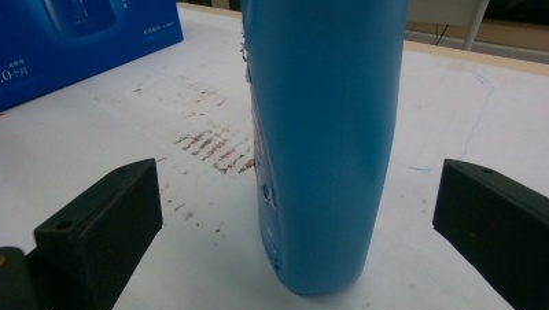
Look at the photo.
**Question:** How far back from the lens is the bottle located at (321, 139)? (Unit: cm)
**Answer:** 8.6 centimeters

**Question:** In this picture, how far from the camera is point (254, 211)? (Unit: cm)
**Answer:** 18.2 centimeters

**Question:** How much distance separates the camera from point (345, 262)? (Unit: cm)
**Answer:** 12.1 centimeters

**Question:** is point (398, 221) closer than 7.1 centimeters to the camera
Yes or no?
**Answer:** no

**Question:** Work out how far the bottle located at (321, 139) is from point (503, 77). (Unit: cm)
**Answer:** 30.7 centimeters

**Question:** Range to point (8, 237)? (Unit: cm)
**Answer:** 17.5 centimeters

